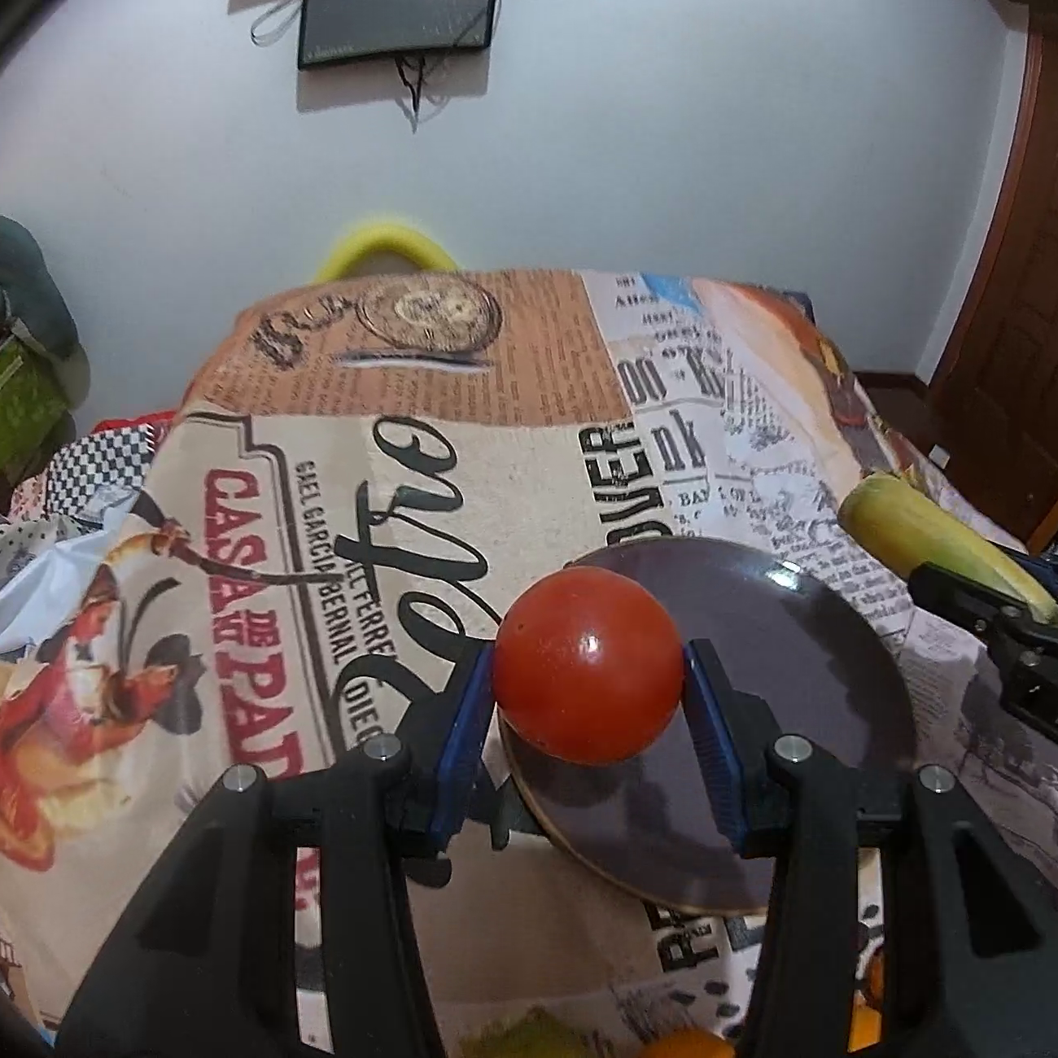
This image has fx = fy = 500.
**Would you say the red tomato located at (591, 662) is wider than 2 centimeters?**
yes

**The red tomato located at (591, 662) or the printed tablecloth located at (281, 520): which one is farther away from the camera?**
the printed tablecloth

